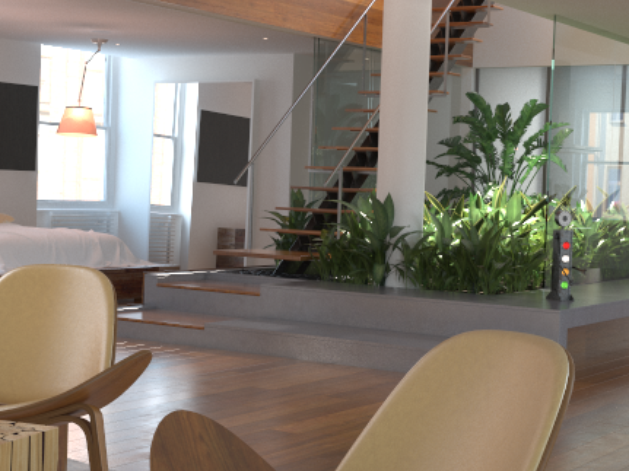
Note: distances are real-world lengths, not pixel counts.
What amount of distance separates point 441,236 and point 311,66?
4.94 m

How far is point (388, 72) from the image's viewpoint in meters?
8.72

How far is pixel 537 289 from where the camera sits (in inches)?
367

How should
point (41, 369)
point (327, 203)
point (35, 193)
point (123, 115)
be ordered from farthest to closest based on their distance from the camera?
point (123, 115)
point (35, 193)
point (327, 203)
point (41, 369)

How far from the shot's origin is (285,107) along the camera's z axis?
1306cm

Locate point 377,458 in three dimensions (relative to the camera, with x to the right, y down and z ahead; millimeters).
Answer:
(137, 489, 2842)

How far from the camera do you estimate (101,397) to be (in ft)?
12.9

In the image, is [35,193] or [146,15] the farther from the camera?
[35,193]

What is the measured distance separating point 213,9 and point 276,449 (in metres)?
5.09

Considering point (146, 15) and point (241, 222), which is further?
point (241, 222)

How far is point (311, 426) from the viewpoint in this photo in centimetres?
557

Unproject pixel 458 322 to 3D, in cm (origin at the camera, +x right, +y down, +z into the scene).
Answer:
(86, 52, 776)

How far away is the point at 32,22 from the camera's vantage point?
1111cm

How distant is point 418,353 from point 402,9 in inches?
102

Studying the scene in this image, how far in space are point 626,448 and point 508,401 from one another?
2.83m

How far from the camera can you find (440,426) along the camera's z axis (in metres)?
2.81

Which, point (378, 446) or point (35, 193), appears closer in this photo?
point (378, 446)

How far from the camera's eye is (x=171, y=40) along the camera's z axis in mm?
12140

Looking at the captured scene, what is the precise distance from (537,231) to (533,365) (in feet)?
22.7

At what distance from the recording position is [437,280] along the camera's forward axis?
862 cm

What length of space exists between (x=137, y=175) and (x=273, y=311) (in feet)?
19.6

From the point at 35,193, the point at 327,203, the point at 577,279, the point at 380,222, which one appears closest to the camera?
the point at 380,222

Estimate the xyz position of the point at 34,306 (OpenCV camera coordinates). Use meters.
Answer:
(-0.95, 0.24, 4.36)
